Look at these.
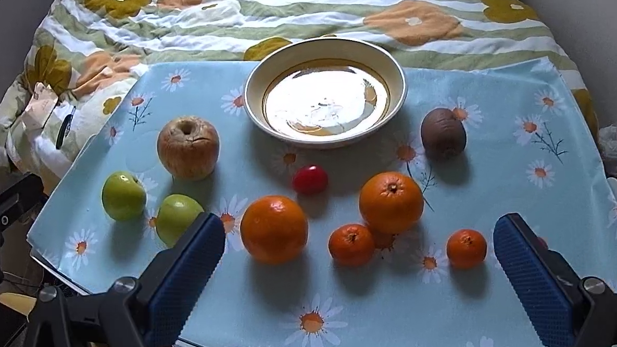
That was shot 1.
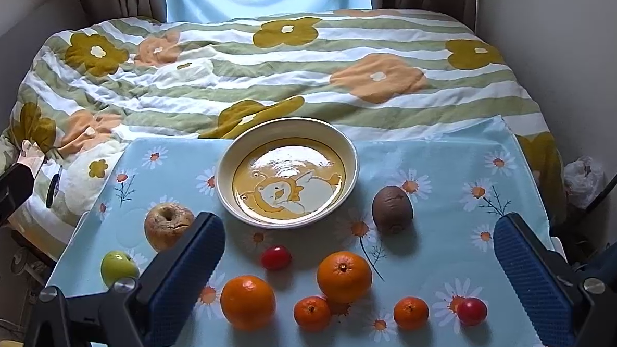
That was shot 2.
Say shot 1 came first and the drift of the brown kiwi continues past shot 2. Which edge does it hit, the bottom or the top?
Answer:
the bottom
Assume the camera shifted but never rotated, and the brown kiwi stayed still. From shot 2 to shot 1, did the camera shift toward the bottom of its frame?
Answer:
yes
